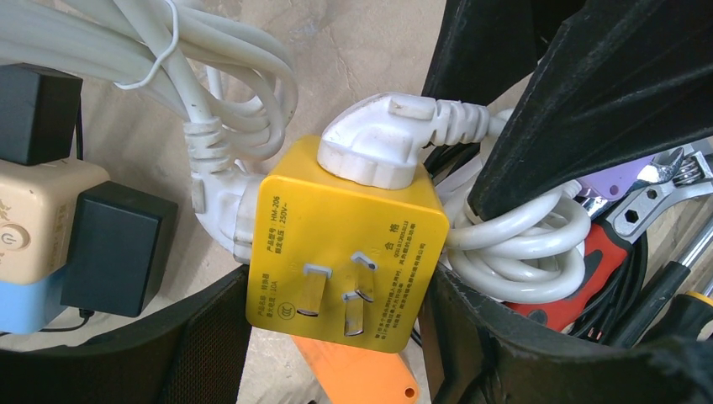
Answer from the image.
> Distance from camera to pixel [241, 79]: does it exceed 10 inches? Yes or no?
no
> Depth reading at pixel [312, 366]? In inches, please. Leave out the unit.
8.2
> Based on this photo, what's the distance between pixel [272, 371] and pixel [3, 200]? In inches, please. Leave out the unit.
7.0
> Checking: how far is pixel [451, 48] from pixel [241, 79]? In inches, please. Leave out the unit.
3.1
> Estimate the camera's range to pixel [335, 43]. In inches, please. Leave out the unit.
10.0
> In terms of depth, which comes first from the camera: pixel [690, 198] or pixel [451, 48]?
pixel [451, 48]
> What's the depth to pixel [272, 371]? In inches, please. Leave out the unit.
9.7
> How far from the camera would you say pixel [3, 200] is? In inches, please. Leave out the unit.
6.7
